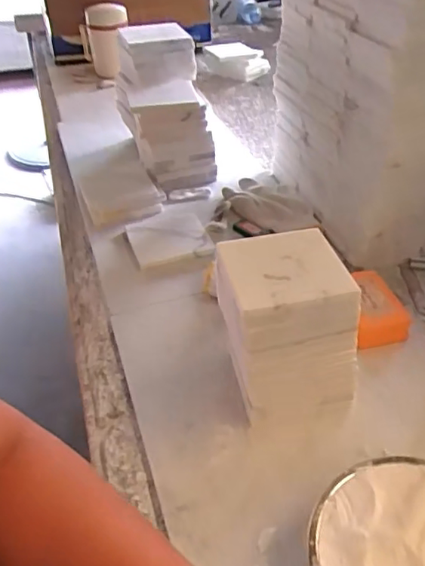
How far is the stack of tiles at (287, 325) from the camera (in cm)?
53.3
